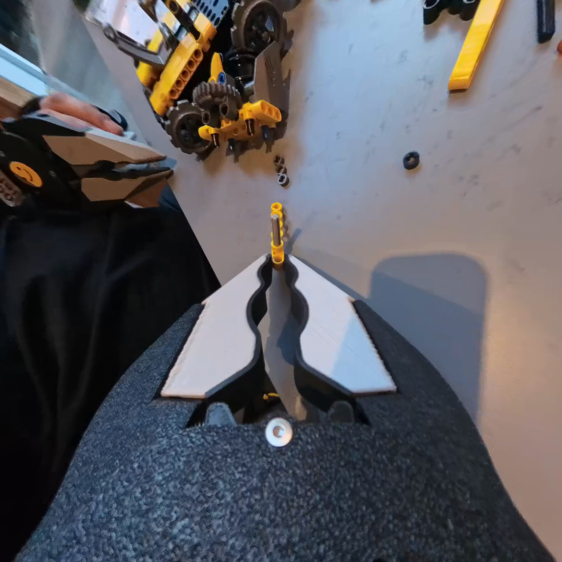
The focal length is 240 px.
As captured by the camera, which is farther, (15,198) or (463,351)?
(15,198)

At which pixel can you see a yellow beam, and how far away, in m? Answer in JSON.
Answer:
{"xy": [278, 258], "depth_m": 0.141}

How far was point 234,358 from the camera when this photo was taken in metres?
0.072

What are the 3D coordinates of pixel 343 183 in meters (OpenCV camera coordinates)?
(0.037, -0.058, 0.140)

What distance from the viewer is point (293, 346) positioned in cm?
14.7

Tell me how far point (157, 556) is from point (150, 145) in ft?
1.081

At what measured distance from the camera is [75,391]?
20.1 centimetres

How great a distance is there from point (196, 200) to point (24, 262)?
0.163m

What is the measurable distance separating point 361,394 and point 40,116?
31.5cm

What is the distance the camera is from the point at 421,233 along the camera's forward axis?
11.6 cm

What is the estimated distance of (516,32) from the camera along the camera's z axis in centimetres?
10.4

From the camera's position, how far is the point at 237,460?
1.85 inches

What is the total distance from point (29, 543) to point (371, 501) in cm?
5.9

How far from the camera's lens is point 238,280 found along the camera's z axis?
0.110 m

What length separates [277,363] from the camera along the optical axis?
0.497 ft

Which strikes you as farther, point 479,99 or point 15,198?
point 15,198

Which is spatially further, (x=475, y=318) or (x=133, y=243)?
(x=133, y=243)

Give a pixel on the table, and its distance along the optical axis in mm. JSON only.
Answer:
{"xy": [380, 212], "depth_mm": 127}

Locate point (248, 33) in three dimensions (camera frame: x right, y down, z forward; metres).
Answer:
(-0.022, -0.165, 0.157)
